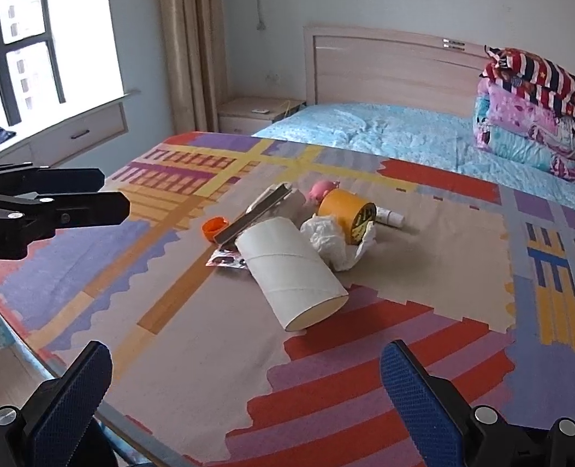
Query: Does point (470, 166) fall at a range of less than 280cm from the camera? Reply YES or NO.
Result: YES
Query: Compute the depth of point (268, 382) in camera coordinates.
Result: 21.7cm
Query: camera to point (207, 71) distance pls
Result: 178.6cm
